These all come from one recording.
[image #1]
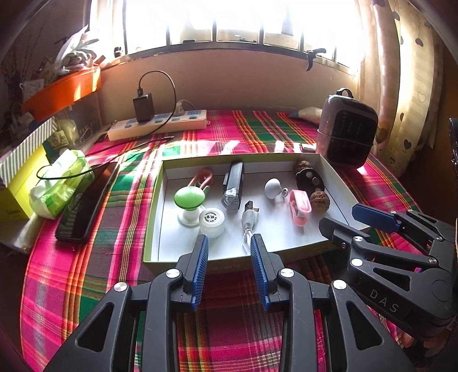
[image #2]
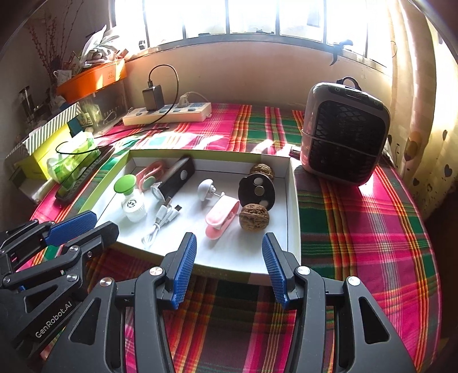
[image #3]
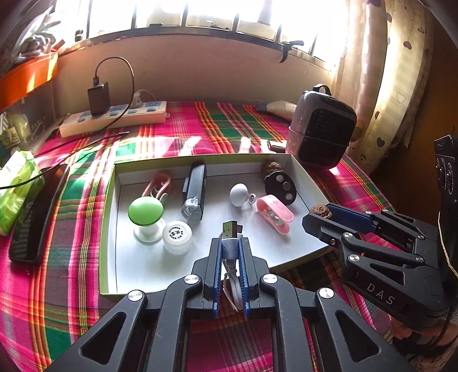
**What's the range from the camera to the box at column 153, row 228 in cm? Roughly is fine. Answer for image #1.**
16 cm

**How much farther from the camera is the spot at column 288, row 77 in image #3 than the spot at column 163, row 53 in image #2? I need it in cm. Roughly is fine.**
9 cm

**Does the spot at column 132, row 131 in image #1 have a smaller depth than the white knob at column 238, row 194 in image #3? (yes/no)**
no

